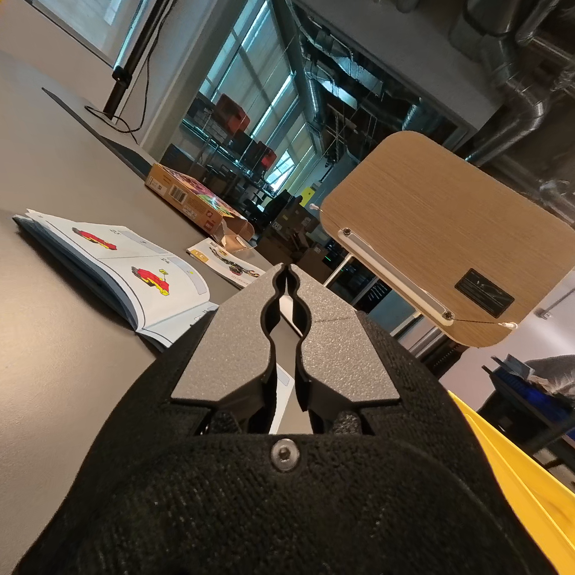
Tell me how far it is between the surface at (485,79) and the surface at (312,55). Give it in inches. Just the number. 101.4
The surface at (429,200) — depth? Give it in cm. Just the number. 39.4
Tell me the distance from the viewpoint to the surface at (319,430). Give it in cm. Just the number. 22.7
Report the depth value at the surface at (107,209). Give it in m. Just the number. 0.292
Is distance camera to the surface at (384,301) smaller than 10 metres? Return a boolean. True
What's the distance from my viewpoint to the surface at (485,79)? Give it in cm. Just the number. 213.7
